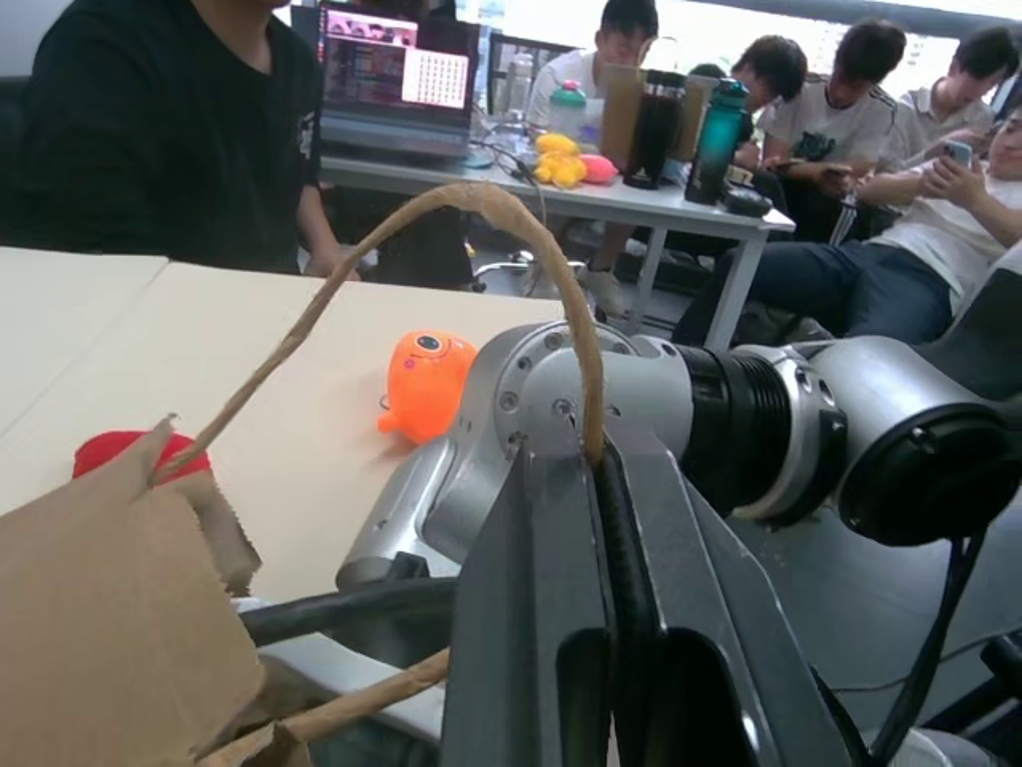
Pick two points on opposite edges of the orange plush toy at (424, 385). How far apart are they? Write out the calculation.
True size ≈ 8.0 cm
Endpoints: (408, 436), (441, 333)
Apparent size = √((441 - 408)² + (436 - 333)²) = 108 px
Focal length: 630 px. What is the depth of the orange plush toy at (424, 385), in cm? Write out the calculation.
Depth = focal length · true size / apparent size = 630 · 8.0 / 108 = 46.7 cm
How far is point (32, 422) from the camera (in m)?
0.41
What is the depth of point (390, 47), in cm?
116.8
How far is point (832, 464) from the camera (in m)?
0.23
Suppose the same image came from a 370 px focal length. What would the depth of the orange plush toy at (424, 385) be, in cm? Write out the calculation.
Depth = focal length · true size / apparent size = 370 · 8.0 / 108 = 27.4 cm
